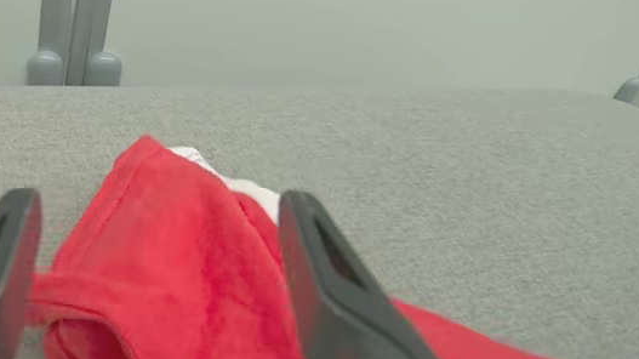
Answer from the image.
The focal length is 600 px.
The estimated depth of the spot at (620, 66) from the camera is 1.158 meters.
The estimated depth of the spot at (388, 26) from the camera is 0.832 meters.
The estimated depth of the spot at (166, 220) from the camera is 0.175 meters.
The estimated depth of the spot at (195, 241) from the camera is 0.171 meters.
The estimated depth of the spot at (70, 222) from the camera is 0.240 meters.
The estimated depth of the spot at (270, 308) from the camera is 0.153 meters.
